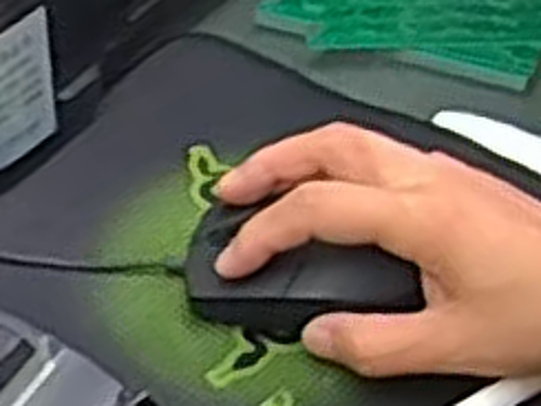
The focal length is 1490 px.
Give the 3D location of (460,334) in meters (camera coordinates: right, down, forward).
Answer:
(0.063, 0.044, 0.492)

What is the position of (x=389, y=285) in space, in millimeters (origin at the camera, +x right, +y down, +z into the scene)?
(41, 28, 510)

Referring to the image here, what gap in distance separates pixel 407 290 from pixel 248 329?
6.4 centimetres

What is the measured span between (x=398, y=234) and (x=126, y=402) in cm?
11.0

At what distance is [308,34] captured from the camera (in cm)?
66.0

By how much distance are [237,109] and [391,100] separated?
6.6 centimetres

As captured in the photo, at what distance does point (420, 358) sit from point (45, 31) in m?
0.190

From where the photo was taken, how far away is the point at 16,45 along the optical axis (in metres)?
0.557

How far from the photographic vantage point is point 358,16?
2.182 ft

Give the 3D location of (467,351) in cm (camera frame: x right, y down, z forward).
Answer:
(6.6, 5.0, 49.4)

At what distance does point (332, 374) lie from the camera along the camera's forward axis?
1.697 feet

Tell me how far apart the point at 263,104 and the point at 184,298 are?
0.125 metres

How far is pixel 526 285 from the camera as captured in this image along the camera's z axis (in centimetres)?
48.7

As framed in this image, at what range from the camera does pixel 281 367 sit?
1.719 feet

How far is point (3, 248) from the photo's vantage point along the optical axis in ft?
1.933

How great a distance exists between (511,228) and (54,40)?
0.644 feet

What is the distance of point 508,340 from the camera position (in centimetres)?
49.1

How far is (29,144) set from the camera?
23.01 inches
